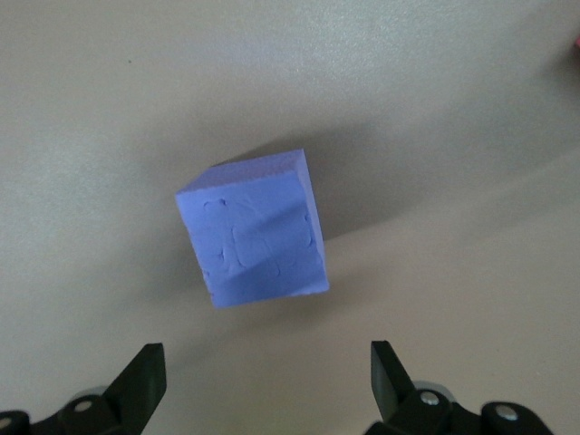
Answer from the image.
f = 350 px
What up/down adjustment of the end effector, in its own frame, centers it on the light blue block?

Up: 6.5 cm.

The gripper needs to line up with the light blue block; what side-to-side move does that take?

Left: 0.7 cm.

